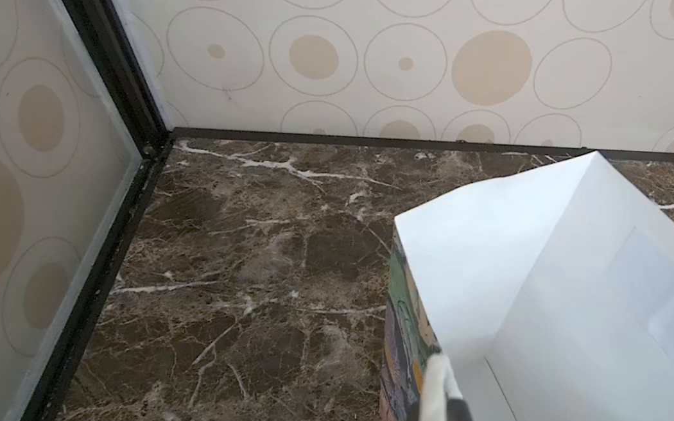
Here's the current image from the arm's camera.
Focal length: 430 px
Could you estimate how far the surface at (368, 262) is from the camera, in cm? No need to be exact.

Somewhere near 48 cm.

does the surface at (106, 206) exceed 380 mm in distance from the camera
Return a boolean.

True

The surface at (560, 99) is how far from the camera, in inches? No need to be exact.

Looks like 21 in.

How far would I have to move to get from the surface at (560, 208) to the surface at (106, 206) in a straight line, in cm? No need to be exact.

About 53 cm.

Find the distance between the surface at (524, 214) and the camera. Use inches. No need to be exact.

Somewhere near 8 in.

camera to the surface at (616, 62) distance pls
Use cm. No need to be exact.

Estimated at 48 cm.

